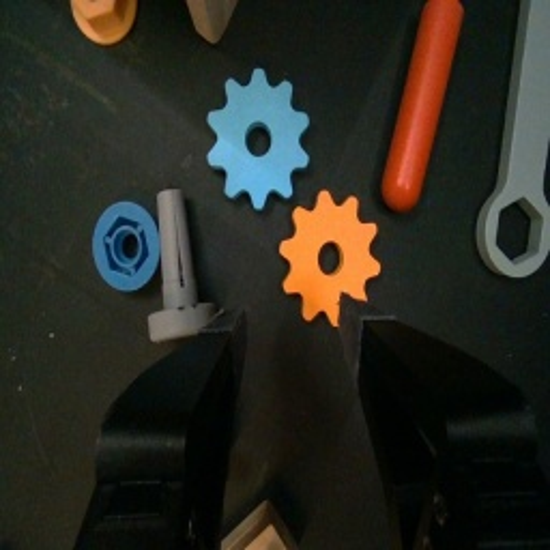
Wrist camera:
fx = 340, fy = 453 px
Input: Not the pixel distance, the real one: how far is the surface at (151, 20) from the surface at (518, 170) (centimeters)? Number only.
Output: 20.6
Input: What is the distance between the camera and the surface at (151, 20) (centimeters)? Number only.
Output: 18.0
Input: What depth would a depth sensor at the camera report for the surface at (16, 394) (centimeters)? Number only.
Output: 18.4
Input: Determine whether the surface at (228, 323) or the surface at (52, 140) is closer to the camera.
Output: surface at (228, 323)
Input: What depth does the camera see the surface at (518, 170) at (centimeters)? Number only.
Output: 17.8
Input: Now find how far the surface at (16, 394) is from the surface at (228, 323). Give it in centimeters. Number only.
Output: 14.6
